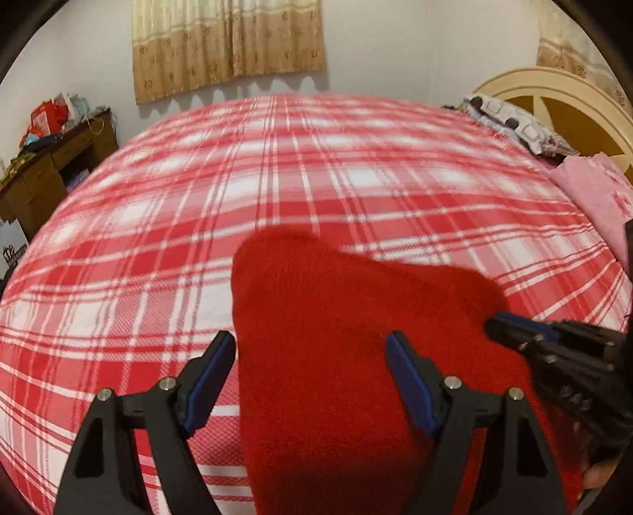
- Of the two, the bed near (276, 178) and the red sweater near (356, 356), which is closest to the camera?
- The red sweater.
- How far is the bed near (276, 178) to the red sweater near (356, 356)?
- 0.266 metres.
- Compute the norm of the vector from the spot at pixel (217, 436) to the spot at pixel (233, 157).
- 0.397 metres.
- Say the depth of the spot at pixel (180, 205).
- 0.278 metres.
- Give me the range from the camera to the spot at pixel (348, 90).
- 1.509 metres.
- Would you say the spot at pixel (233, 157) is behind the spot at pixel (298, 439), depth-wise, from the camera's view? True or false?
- True.
